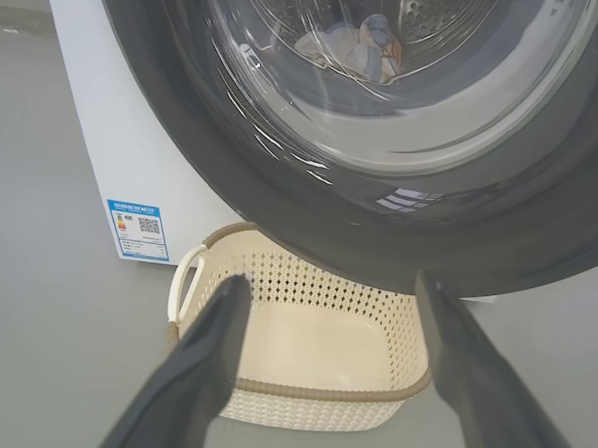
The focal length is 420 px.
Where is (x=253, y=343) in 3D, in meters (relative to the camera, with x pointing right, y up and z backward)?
(-0.057, -0.155, -0.555)

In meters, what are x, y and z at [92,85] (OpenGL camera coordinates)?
(-0.201, 0.136, -0.422)

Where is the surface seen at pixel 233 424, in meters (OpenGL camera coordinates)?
(-0.071, -0.221, -0.476)

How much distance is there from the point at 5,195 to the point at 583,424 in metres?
0.900

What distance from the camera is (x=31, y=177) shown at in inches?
29.00

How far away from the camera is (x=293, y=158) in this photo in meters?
0.411

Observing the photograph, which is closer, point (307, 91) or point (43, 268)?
point (307, 91)

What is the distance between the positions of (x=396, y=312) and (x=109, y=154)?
1.294 feet

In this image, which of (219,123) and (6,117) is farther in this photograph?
(6,117)

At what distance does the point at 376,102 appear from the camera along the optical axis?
42.7 cm

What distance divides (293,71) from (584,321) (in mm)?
590

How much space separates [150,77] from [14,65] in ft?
2.671

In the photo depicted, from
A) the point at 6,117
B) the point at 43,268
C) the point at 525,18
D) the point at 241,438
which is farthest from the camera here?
the point at 6,117

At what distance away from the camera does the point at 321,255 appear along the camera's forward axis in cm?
35.9

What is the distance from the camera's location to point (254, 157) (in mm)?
411

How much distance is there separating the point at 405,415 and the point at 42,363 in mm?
428

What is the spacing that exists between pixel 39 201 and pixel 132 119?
35.6cm

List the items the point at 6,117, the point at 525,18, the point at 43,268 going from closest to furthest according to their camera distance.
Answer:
1. the point at 525,18
2. the point at 43,268
3. the point at 6,117

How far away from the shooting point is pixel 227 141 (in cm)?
40.5

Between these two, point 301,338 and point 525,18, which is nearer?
point 525,18

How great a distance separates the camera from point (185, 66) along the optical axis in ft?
1.222

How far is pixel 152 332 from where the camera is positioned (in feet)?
1.814

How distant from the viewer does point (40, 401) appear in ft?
1.578
